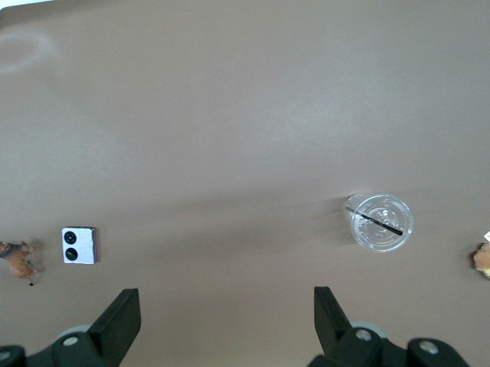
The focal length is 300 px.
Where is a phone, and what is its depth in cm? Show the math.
Position in the image: (79, 245)
Endpoints: (79, 226), (79, 264)
Size in pixels = 264 − 226 = 38 px
Real size ≈ 9.1 cm
Depth = focal length × real size / size in pixels = 300 × 9.1 / 38 = 71.8 cm
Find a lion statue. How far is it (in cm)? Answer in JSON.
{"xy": [17, 259], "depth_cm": 69.7}
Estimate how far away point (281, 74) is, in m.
0.604
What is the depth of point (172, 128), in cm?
64.4
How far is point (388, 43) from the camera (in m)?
0.574
